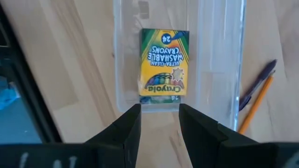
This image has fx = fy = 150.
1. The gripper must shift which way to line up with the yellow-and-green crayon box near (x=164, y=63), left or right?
right
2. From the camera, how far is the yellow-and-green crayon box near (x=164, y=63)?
approximately 0.226 m
